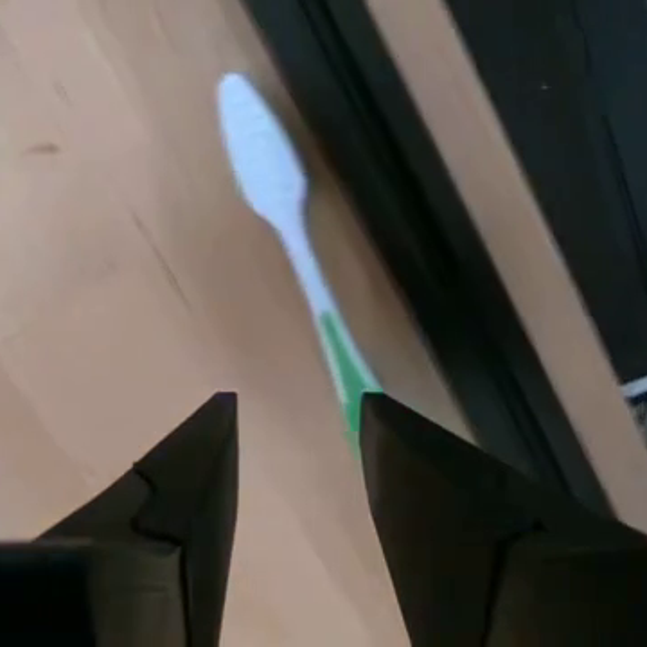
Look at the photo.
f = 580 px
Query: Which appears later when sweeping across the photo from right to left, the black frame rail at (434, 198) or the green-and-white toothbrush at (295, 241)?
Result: the green-and-white toothbrush
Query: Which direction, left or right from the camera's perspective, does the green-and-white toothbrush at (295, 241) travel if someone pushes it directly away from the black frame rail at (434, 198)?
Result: left
